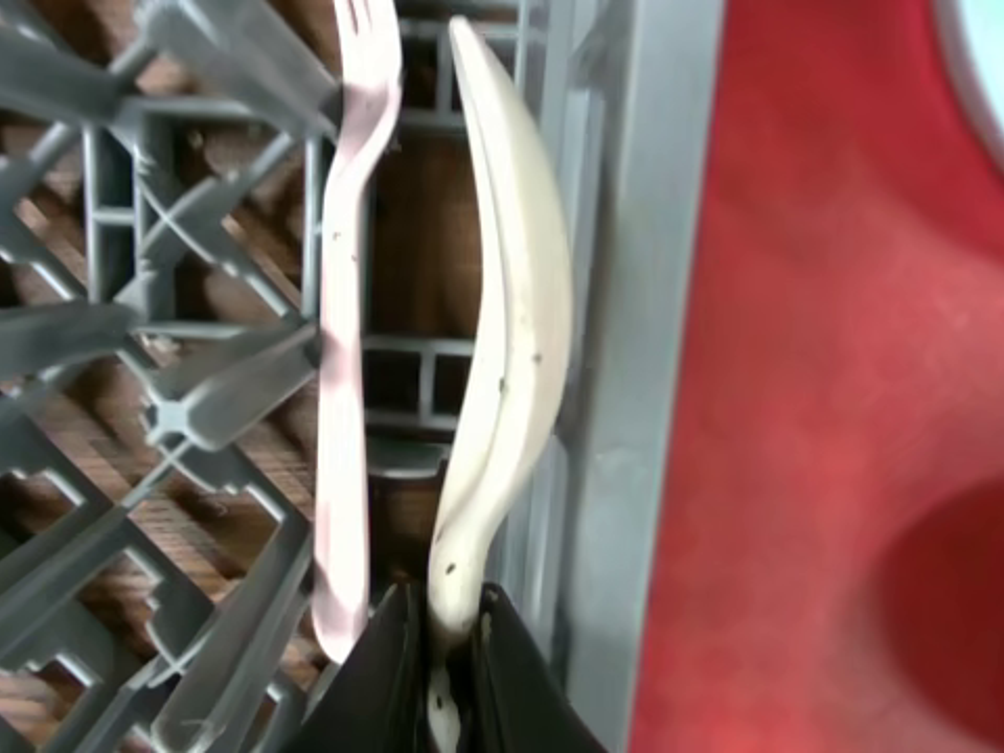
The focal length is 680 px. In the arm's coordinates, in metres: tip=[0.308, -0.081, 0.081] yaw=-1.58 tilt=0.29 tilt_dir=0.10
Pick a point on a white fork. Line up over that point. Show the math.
White fork: at (341, 314)
Spot straight below the gripper: (459, 449)
Gap right in the picture ≈ -0.023 m
Gap up in the picture ≈ 0.038 m
Picture right, in the arm's axes = (cos(yaw), sin(yaw)) = (cos(-1.58), sin(-1.58)) = (-0.009, -1.000)
Picture up, in the arm's axes = (-sin(yaw), cos(yaw)) = (1.000, -0.009)
Move = gap right × picture right + gap up × picture up = -0.023 × (-0.009, -1.000) + 0.038 × (1.000, -0.009) = (0.038, 0.023) m
Target = tip + move = (0.308, -0.081) + (0.038, 0.023) = (0.346, -0.058) m
Length of the move = √(0.038² + 0.023²) = 0.044 m
Lined up before the move (within 0.02 m)? 0.044 ≥ 0.02, so no
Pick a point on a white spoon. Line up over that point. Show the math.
White spoon: at (507, 314)
Spot straight below the gripper: (459, 449)
Gap right in the picture ≈ 0.008 m
Gap up in the picture ≈ 0.042 m
Picture right, in the arm's axes = (cos(yaw), sin(yaw)) = (cos(-1.58), sin(-1.58)) = (-0.009, -1.000)
Picture up, in the arm's axes = (-sin(yaw), cos(yaw)) = (1.000, -0.009)
Move = gap right × picture right + gap up × picture up = 0.008 × (-0.009, -1.000) + 0.042 × (1.000, -0.009) = (0.042, -0.008) m
Target = tip + move = (0.308, -0.081) + (0.042, -0.008) = (0.350, -0.089) m
Length of the move = √(0.042² + (-0.008)²) = 0.043 m
Lined up before the move (within 0.02 m)? 0.043 ≥ 0.02, so no
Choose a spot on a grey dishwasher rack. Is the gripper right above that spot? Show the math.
Grey dishwasher rack: at (662, 314)
Spot straight below the gripper: (459, 449)
Gap right in the picture ≈ 0.026 m
Gap up in the picture ≈ 0.043 m
Picture right, in the arm's axes = (cos(yaw), sin(yaw)) = (cos(-1.58), sin(-1.58)) = (-0.009, -1.000)
Picture up, in the arm's axes = (-sin(yaw), cos(yaw)) = (1.000, -0.009)
Move = gap right × picture right + gap up × picture up = 0.026 × (-0.009, -1.000) + 0.043 × (1.000, -0.009) = (0.043, -0.026) m
Target = tip + move = (0.308, -0.081) + (0.043, -0.026) = (0.351, -0.107) m
Length of the move = √(0.043² + (-0.026)²) = 0.050 m
Lined up (within 0.02 m)? 0.050 ≥ 0.02, so no
